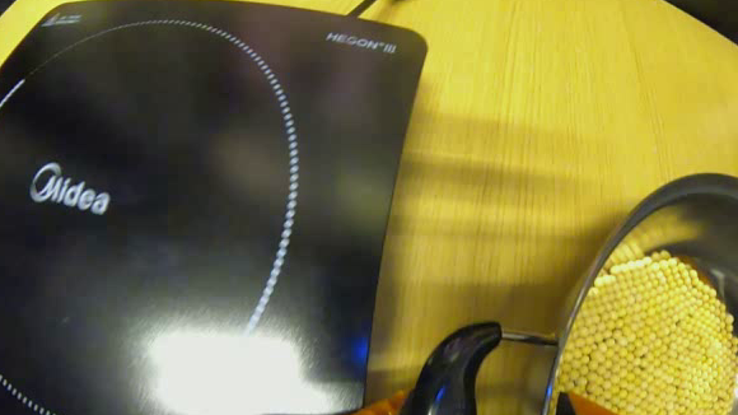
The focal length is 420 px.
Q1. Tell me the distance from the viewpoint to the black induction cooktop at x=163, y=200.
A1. It's about 5.8 inches away.

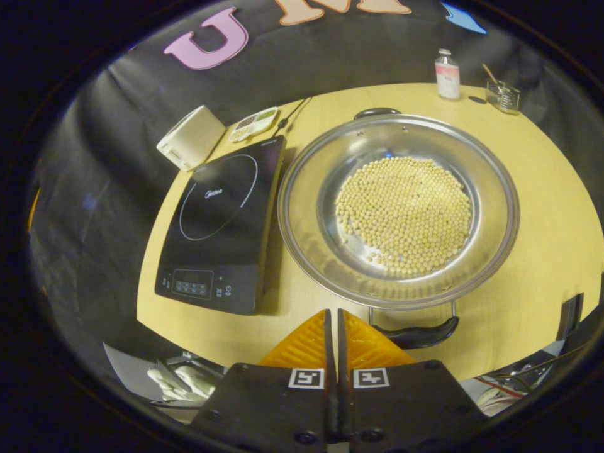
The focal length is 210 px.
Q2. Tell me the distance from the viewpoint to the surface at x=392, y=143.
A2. It's about 10.5 inches away.

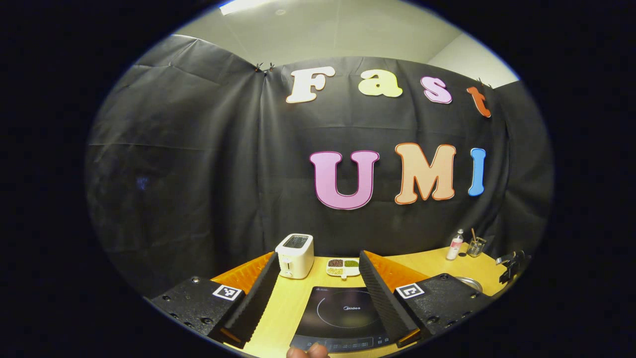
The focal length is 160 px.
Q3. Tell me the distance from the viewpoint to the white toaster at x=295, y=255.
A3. It's about 19.7 inches away.

